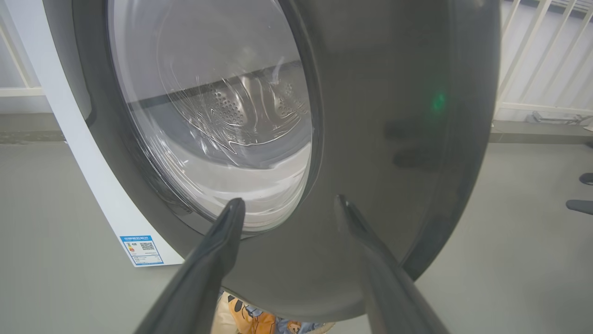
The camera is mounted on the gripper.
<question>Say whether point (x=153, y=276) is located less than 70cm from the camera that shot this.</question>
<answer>Yep</answer>
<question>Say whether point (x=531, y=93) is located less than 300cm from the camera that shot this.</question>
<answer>Yep</answer>
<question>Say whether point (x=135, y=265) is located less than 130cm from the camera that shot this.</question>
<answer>Yep</answer>
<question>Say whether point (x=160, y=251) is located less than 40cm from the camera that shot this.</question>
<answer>Nope</answer>
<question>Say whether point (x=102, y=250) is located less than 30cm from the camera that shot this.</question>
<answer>Nope</answer>
